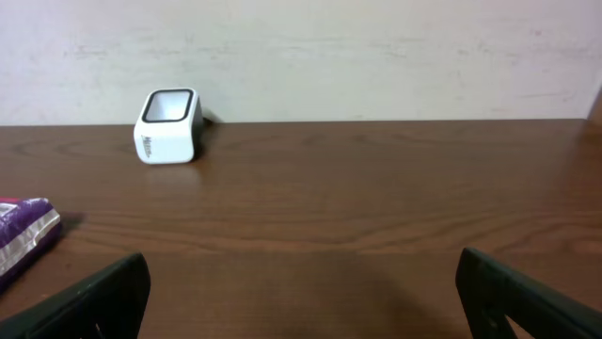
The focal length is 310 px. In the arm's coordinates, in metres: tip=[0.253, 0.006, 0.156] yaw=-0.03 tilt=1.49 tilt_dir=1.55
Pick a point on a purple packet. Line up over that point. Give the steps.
Purple packet: at (30, 217)
Where the gripper would land: below the image
Offset right in the image ≈ -0.279 m
Offset up in the image ≈ 0.176 m
Image right, in the arm's axes = (cos(yaw), sin(yaw)) = (cos(-0.03), sin(-0.03)) = (1.000, -0.030)
Image up, in the arm's axes = (-sin(yaw), cos(yaw)) = (0.030, 1.000)
Move = offset right · image right + offset up · image up = -0.279 · (1.000, -0.030) + 0.176 · (0.030, 1.000) = (-0.274, 0.184) m
New position = tip + move = (0.253, 0.006) + (-0.274, 0.184) = (-0.021, 0.190) m
Length of the move = √((-0.274)² + 0.184²) = 0.330 m
Lined up before moving (within 0.02 m)? 0.330 ≥ 0.02, so no
